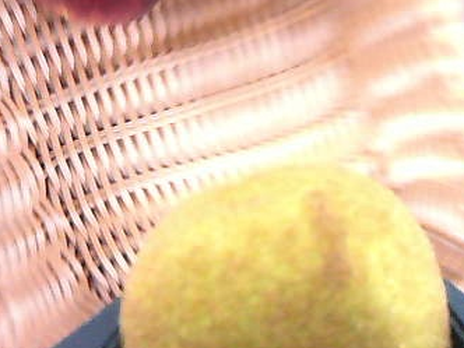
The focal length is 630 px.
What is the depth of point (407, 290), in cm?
8.9
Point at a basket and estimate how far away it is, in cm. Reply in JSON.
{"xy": [186, 119], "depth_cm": 26.0}
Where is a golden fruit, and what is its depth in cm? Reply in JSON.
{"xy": [290, 329], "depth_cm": 8.5}
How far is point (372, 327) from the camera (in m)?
0.085
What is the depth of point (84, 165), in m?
0.258
